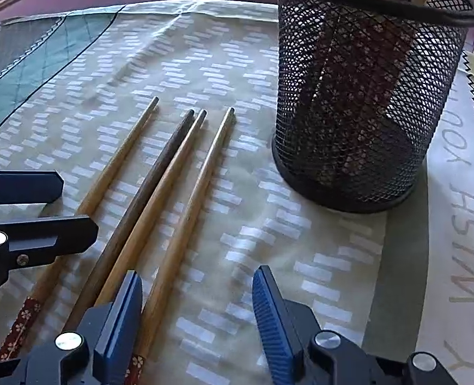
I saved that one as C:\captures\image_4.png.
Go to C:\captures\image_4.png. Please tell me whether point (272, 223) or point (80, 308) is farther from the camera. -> Point (272, 223)
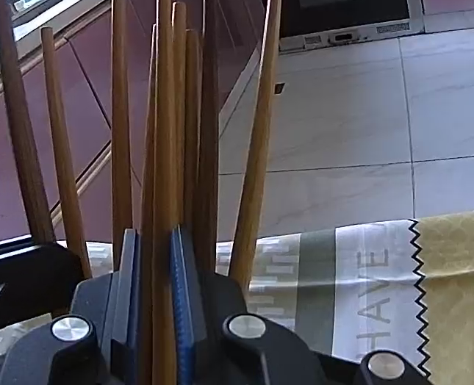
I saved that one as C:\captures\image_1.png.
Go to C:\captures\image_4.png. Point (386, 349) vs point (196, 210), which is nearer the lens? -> Point (386, 349)
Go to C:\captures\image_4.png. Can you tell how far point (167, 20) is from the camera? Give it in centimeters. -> 29.0 centimetres
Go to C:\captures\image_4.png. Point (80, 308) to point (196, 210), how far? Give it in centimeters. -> 6.8 centimetres
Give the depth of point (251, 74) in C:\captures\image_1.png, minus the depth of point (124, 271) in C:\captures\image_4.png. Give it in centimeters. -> 219.3 centimetres
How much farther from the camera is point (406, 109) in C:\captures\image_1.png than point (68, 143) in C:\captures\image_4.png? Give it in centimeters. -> 149.6 centimetres
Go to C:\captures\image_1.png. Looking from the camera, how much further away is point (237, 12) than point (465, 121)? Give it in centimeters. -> 65.3 centimetres
